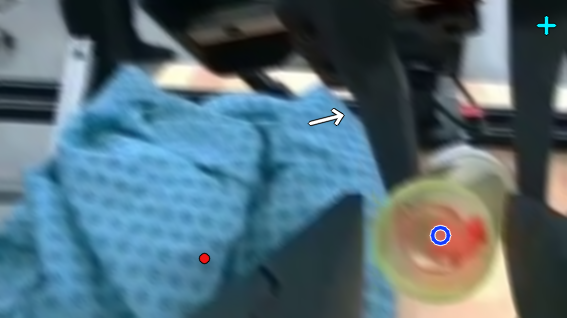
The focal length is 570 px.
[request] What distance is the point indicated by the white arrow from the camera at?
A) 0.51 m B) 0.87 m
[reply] A
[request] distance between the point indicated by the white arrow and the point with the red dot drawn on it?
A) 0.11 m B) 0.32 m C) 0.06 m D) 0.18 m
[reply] D
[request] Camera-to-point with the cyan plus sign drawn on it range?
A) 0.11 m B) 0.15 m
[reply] B
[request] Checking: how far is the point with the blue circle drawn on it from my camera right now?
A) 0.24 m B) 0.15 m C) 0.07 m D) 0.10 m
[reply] D
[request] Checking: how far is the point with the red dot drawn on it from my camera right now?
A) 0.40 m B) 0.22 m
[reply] A
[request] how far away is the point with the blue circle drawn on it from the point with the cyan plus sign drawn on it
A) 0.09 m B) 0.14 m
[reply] A
